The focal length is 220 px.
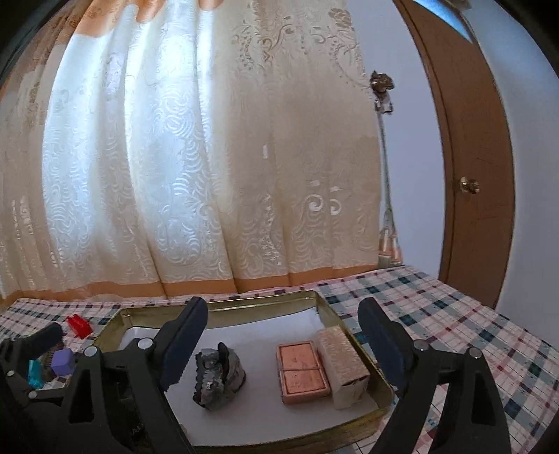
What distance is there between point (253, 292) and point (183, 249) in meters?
0.15

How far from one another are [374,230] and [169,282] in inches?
16.67

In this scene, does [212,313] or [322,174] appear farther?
[322,174]

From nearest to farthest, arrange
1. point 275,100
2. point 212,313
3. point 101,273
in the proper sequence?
point 212,313 → point 275,100 → point 101,273

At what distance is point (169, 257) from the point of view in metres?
0.35

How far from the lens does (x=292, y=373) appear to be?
175mm

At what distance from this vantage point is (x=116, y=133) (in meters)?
0.26

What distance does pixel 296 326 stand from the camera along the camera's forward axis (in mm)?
266

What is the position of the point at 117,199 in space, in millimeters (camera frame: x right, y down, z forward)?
(-288, -72, 290)

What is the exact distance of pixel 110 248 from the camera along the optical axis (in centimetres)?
32.3

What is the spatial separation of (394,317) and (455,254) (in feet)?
1.82

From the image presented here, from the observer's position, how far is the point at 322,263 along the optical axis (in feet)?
1.34

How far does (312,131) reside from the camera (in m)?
0.33

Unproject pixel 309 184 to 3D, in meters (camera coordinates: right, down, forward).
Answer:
(0.046, -0.096, 0.355)

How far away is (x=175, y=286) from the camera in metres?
0.37

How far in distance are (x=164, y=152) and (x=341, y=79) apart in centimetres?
34.2

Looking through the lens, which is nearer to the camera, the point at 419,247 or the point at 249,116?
the point at 249,116

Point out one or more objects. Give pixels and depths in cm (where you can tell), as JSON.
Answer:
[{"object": "cream box", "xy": [344, 363], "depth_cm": 15.3}, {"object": "wooden door", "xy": [471, 174]}, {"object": "compact", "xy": [302, 372], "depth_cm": 17.6}]
